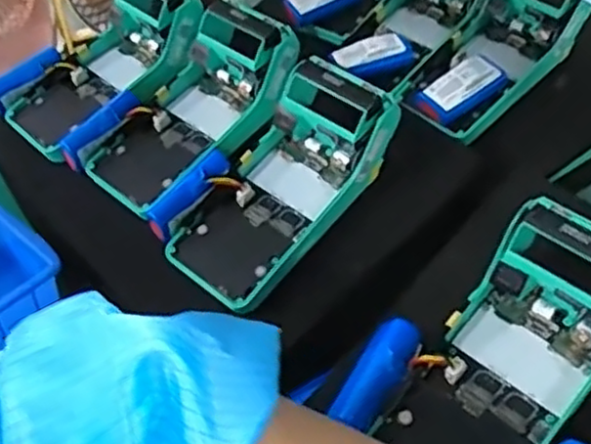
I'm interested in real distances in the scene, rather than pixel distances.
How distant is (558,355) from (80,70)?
0.415 meters

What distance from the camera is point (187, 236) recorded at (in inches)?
18.49

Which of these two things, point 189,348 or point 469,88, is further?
point 469,88

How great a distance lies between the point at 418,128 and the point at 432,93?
0.262 feet

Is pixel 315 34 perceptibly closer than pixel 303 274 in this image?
No

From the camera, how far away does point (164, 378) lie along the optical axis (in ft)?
0.779

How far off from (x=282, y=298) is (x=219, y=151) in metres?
0.118

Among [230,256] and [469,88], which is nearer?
[230,256]

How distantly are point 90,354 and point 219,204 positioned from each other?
9.76 inches

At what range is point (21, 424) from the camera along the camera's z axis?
22.4cm

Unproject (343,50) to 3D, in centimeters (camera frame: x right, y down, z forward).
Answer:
(4.1, -15.0, 60.7)

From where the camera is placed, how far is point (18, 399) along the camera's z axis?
0.229 meters

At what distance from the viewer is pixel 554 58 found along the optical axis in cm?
59.2

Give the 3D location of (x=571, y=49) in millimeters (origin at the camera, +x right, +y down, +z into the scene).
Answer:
(233, -146, 599)

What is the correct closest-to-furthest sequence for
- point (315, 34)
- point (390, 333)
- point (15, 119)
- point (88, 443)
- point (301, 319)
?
1. point (88, 443)
2. point (390, 333)
3. point (301, 319)
4. point (15, 119)
5. point (315, 34)

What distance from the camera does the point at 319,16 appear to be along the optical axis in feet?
2.134

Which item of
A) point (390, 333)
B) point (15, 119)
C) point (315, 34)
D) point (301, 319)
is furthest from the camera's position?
point (315, 34)

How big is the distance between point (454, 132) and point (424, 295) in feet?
0.544

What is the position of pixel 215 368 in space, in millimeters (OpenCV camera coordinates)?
(-29, 52, 249)

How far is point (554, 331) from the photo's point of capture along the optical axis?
0.403 metres

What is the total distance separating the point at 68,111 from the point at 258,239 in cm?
21.2

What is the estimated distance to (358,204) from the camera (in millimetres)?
491

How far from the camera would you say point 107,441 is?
8.85 inches
